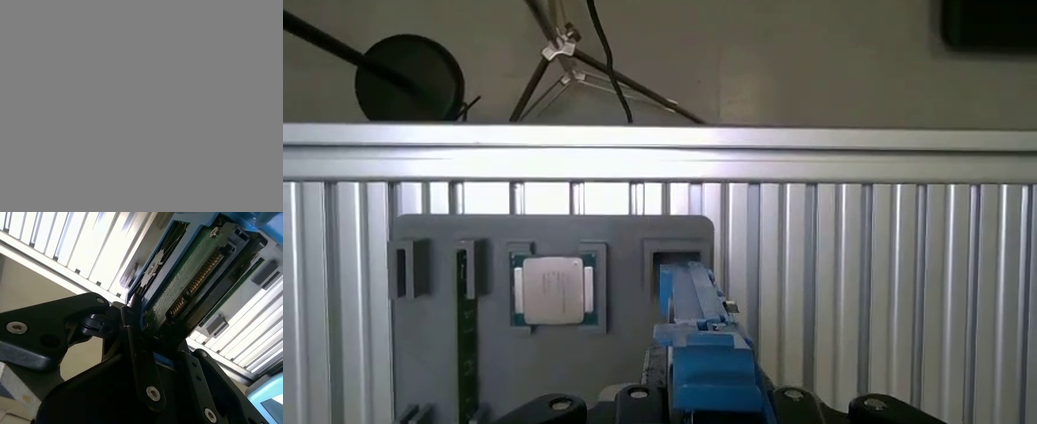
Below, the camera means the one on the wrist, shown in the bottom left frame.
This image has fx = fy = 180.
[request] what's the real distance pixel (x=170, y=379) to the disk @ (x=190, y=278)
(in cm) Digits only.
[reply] 5.4
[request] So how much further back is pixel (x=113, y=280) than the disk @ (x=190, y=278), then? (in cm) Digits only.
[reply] 21.4
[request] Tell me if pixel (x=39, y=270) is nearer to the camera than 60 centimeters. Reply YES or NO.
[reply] YES.
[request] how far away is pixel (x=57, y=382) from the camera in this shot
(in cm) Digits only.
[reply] 6.5
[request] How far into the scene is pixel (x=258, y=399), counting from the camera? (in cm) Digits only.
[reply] 36.6
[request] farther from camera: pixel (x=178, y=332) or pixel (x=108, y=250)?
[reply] pixel (x=108, y=250)
